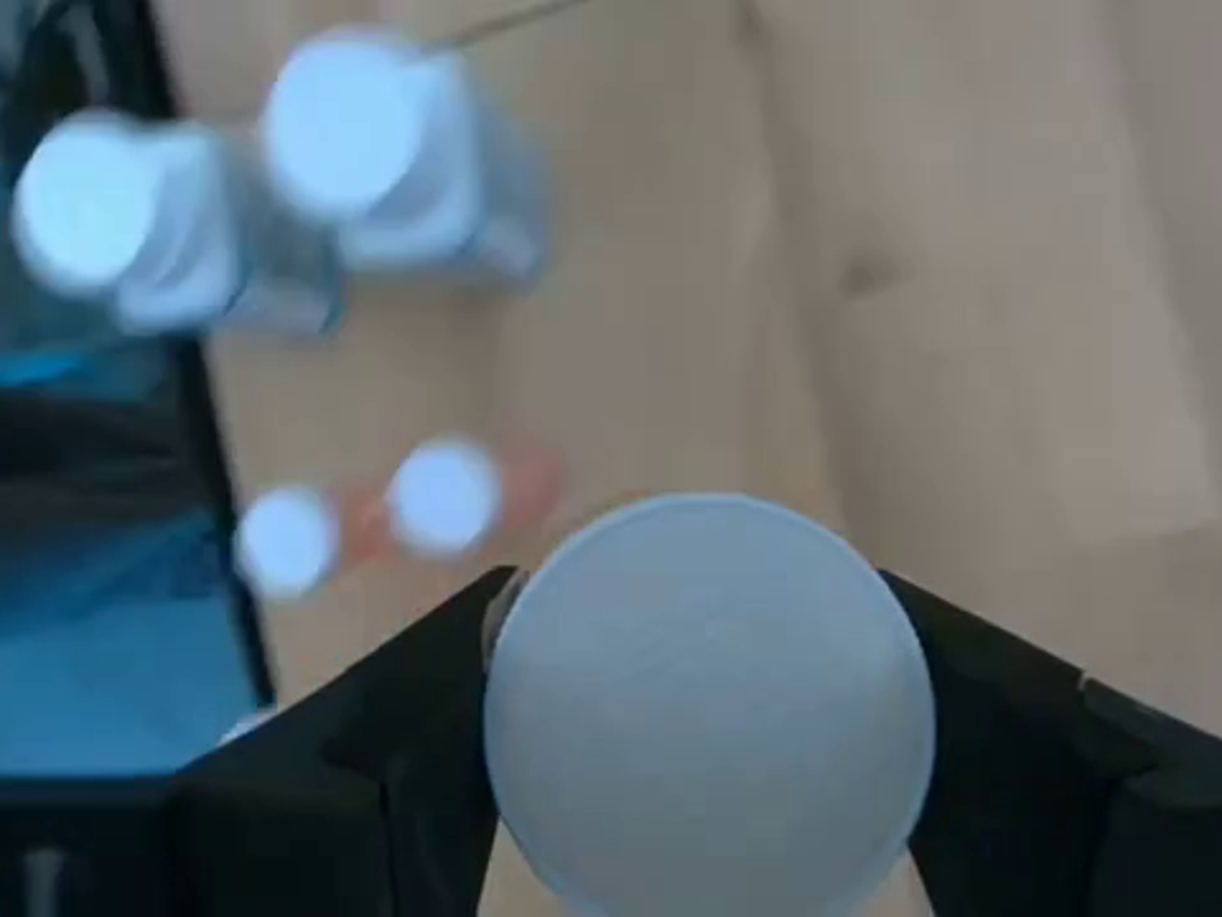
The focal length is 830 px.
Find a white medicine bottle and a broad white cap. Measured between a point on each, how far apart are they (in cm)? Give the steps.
White medicine bottle: at (156, 233), depth ≈ 19.4 cm
Broad white cap: at (90, 182), depth ≈ 19.3 cm
Difference in the image plane ≈ 1.9 cm
Depth difference = 19.4 − 19.3 = 0.1 cm
Distance = √(difference in the image plane² + depth difference²) = √(1.9² + 0.1²) = 1.9 cm
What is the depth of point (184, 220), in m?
0.201
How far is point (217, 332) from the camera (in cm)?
28.2
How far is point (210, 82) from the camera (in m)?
0.333
